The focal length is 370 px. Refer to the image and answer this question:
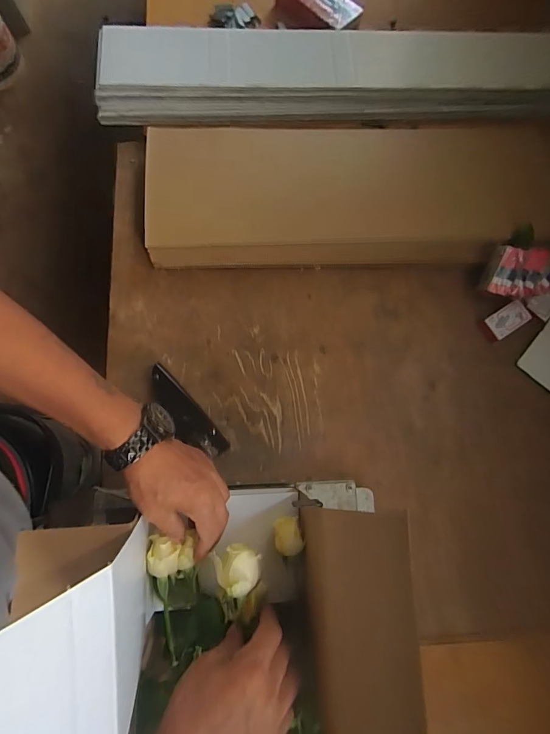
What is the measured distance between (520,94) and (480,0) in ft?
0.873

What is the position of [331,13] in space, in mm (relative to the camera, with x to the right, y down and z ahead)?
(100, -631, 659)

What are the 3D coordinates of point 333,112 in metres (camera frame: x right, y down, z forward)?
(0.100, -0.434, 0.630)

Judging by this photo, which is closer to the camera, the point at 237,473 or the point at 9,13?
the point at 237,473

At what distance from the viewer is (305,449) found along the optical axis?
522 mm

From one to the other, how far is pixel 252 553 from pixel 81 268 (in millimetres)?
1343

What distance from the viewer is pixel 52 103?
56.95 inches

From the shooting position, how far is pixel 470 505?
52.4 cm

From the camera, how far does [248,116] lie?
2.043 feet

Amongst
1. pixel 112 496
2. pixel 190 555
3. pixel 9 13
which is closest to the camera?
pixel 190 555

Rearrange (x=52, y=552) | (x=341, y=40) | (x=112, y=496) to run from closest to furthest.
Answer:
(x=52, y=552), (x=112, y=496), (x=341, y=40)

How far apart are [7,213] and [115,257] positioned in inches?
46.40

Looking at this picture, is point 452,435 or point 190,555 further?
point 452,435

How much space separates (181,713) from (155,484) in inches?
6.85

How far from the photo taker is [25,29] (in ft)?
4.812

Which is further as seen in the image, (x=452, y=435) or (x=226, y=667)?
(x=452, y=435)

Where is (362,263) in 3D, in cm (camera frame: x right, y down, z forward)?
(13.7, -16.2, 57.9)

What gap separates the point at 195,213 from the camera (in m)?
0.632

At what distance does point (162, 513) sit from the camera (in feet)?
1.172

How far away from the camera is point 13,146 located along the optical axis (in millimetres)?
1388

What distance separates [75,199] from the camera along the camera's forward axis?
139.5 cm

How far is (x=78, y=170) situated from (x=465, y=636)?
1.768 metres

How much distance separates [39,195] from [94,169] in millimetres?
227
